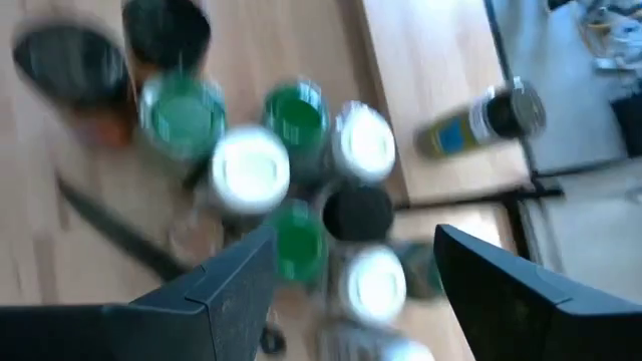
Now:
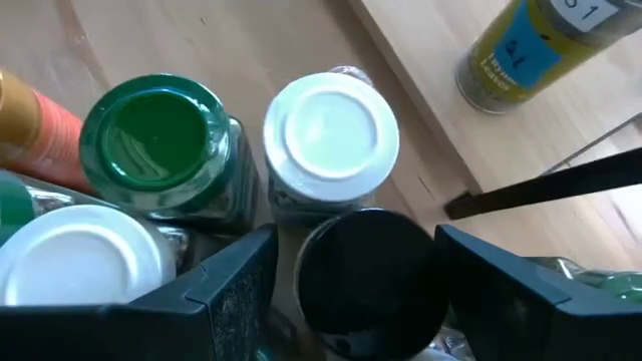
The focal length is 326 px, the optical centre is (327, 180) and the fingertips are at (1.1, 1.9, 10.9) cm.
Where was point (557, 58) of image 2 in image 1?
[465, 143]
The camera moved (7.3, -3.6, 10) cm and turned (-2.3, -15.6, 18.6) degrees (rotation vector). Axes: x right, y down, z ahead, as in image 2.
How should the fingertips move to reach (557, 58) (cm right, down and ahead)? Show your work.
In image 1: (465, 143)
Lens distortion: small
With the camera's turn undone = (465, 143) rotated by (2.3, 15.6, -18.6) degrees = (560, 57)
Shift in x = 560 − 557 = 3 px, too small to triangulate
Estimated depth ≈ 13.4 cm
Right of the camera ≈ 9.6 cm
Down from the camera ≈ -5.1 cm
From the fingertips = (right, down, depth) − fingertips = (9.6, -5.1, 13.4) − (1.1, 1.9, 10.9) = (8.5, -7.0, 2.5) cm
Would closing now pinch that exact spot? no
